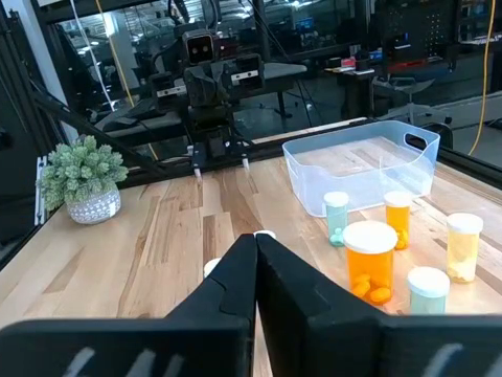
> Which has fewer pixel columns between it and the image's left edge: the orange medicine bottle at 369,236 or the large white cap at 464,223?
the orange medicine bottle
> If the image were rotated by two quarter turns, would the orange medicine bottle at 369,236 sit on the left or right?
left
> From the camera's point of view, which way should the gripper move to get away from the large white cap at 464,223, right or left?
left
